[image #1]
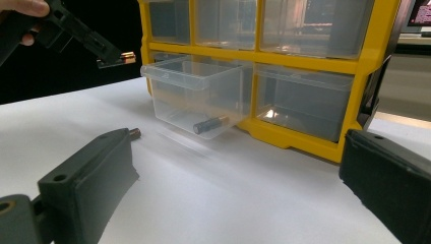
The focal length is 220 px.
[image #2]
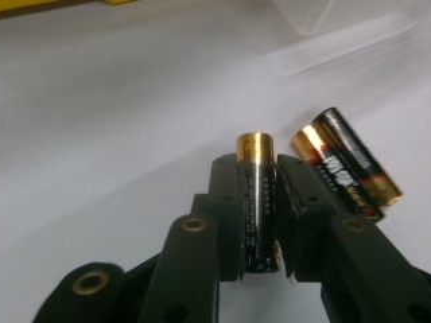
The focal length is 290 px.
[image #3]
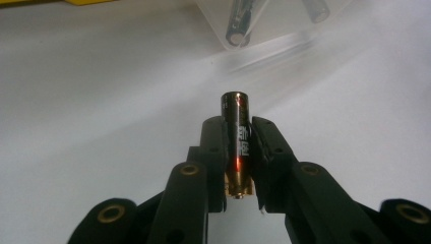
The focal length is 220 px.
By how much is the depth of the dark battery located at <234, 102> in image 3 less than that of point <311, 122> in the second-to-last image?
0.041 meters
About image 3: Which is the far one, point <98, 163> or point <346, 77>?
point <346, 77>
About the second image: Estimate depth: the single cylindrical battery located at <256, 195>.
0.090 meters
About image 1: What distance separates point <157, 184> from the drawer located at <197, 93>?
0.108 meters
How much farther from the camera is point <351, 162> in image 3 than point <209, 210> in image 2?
0.095 meters
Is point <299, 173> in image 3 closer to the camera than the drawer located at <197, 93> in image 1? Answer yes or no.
yes
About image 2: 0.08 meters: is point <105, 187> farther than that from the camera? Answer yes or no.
yes
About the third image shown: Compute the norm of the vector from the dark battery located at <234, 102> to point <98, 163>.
0.081 meters
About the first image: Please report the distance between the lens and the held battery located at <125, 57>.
0.298 meters
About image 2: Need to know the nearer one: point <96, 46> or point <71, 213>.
point <71, 213>
